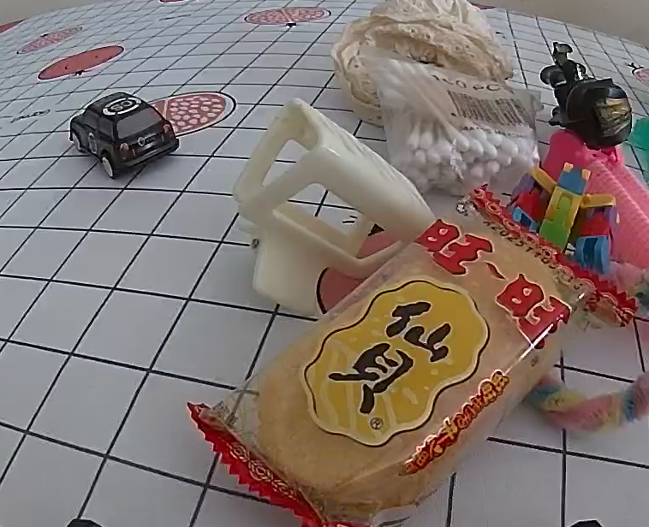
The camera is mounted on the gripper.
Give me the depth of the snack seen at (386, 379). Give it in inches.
4.1 in
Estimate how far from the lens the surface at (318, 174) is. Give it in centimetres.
14.4 cm
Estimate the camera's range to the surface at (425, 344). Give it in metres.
0.108 m
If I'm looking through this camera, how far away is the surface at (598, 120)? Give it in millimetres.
189 mm
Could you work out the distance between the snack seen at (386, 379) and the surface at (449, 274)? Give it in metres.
0.031 m
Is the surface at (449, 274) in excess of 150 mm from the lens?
nope
